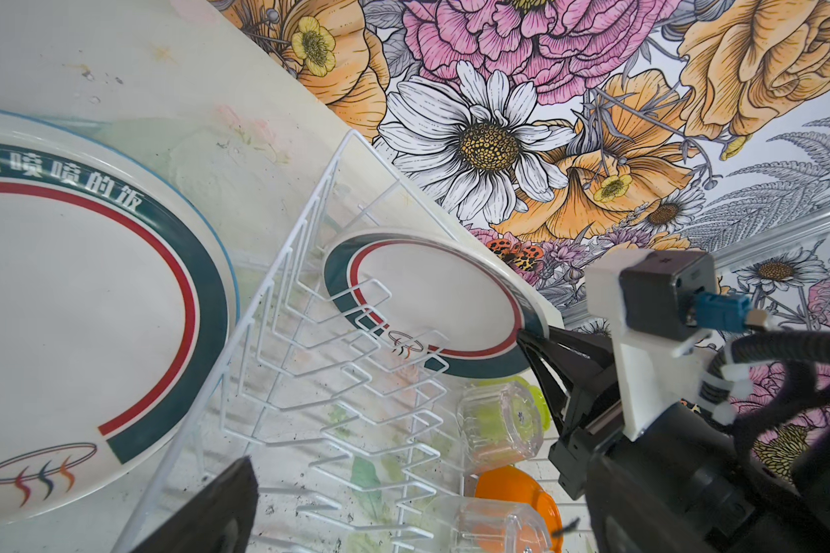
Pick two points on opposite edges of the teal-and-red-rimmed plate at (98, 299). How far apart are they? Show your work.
Physical span ≈ 19.6 cm
Edge pixels: (97, 143), (97, 488)
Apparent span = 488 - 143 = 345 px
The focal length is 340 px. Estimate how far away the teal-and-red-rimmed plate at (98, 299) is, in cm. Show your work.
Depth = focal length · physical span / apparent span = 340 · 19.6 / 345 = 19.3 cm
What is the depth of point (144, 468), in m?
0.203
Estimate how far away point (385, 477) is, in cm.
32.5
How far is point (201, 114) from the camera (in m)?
0.327
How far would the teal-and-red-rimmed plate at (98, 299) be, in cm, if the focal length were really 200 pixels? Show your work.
Depth = focal length · physical span / apparent span = 200 · 19.6 / 345 = 11.4 cm
